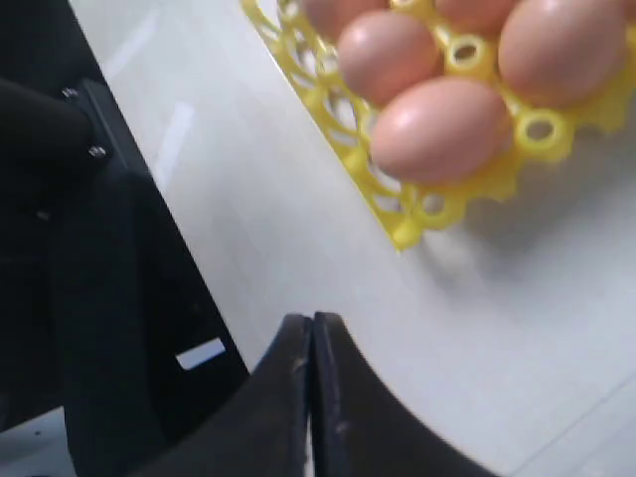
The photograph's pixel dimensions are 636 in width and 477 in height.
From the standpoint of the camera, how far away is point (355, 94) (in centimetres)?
22.8

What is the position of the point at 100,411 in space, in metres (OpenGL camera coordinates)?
(-0.172, -0.155, -0.394)

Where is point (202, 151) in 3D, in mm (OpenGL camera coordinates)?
(-78, 45, -336)

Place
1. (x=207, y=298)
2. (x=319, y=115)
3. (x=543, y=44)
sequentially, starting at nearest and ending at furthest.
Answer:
1. (x=543, y=44)
2. (x=319, y=115)
3. (x=207, y=298)

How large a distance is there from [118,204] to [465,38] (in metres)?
0.265

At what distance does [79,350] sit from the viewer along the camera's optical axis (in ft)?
1.305

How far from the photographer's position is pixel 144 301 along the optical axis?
358 millimetres

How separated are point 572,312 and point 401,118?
10.6cm

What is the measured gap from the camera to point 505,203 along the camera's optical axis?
22.4 centimetres

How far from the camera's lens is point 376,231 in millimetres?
255

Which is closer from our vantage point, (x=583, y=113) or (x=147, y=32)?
(x=583, y=113)

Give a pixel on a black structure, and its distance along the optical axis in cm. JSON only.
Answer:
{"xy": [88, 298], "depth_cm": 38.0}

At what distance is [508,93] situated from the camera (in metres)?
0.195

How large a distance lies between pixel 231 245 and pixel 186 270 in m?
0.063

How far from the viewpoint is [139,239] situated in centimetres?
35.2

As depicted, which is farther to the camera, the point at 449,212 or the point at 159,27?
the point at 159,27

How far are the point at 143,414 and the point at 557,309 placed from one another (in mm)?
300

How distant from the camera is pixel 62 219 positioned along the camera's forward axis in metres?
0.387
